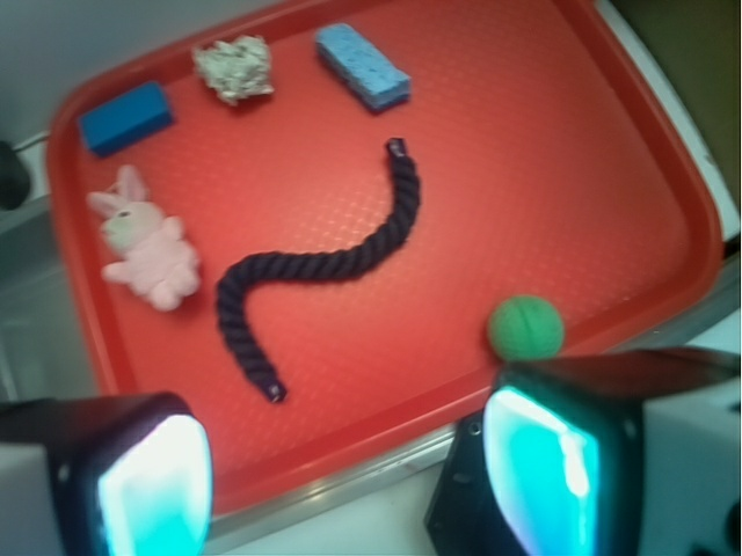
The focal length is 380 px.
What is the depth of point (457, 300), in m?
0.23
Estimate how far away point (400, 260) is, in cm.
23.6
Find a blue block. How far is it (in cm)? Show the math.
Location: (364, 68)
Opposite edges: (325, 27), (399, 101)
Span in the image = sqrt((399 - 325)^2 + (101 - 27)^2) = 105 px
Real span: about 7.0 cm
Depth = focal length * real span / span in the image = 380 * 7.0 / 105 = 25.3 cm
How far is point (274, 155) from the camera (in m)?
0.25
